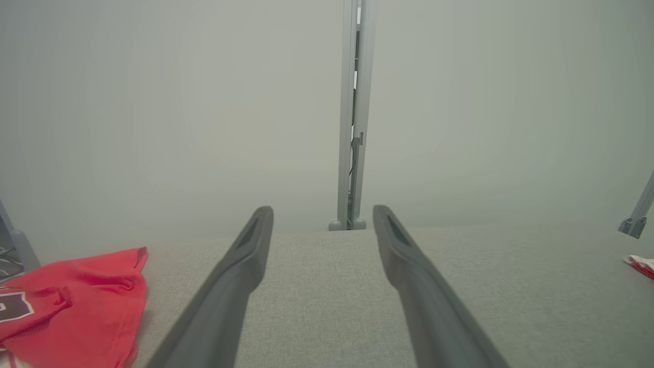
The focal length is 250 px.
Depth estimate for the spot at (358, 15), please.
a) 561 cm
b) 57 cm
c) 262 cm
d) 122 cm
-> b)
How far is the spot at (492, 269) from where the picture was taken?
a) 54 cm
b) 34 cm
c) 22 cm
-> b)
Which is nearer to us in this shot, the spot at (604, 133) or the garment at (76, 301)?
a) the spot at (604, 133)
b) the garment at (76, 301)
-> b)
What's the camera's distance to the spot at (604, 169)?
a) 74 cm
b) 112 cm
-> a)
At what distance from the camera does the spot at (207, 58) appear?
a) 16 cm
b) 30 cm
c) 57 cm
-> c)
The spot at (448, 245) and the spot at (163, 140): which one is nearer to the camera?
a) the spot at (448, 245)
b) the spot at (163, 140)
-> a)
Quick check: how far is the spot at (207, 58) from the garment at (76, 301)?
a) 160 cm
b) 90 cm
c) 51 cm
d) 284 cm
-> c)
